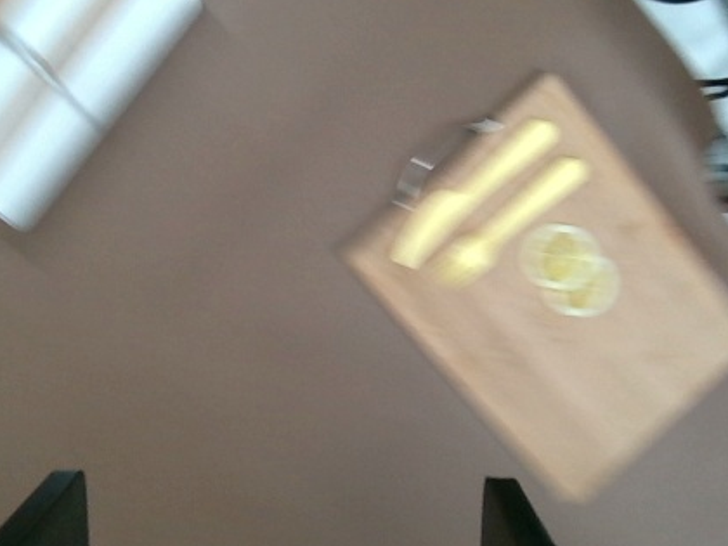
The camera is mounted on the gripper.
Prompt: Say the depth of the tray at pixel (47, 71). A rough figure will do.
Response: Depth: 20 inches.

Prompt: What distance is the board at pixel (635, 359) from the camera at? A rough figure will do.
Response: The depth is 25 inches.

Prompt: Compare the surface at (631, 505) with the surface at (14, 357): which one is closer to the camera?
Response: the surface at (14, 357)

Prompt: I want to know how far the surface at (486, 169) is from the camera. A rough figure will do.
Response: I'd estimate 23 inches.

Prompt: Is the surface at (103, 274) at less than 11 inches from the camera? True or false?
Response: False

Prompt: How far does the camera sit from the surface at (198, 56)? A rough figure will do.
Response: 21 inches or so.

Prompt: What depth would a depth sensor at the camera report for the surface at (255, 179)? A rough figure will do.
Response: I'd say 22 inches.

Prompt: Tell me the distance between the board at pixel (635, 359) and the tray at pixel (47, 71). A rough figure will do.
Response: approx 22 inches

